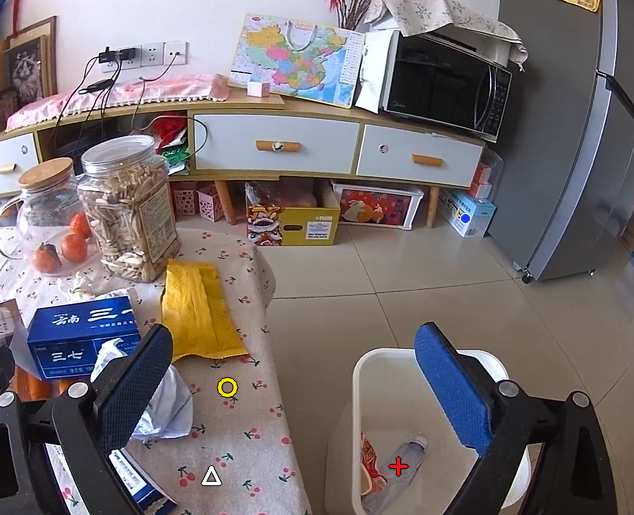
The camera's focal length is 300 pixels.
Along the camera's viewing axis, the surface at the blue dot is one hundred twelve centimetres out.
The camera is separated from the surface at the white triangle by seventeen centimetres.
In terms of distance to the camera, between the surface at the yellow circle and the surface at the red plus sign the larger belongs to the surface at the red plus sign.
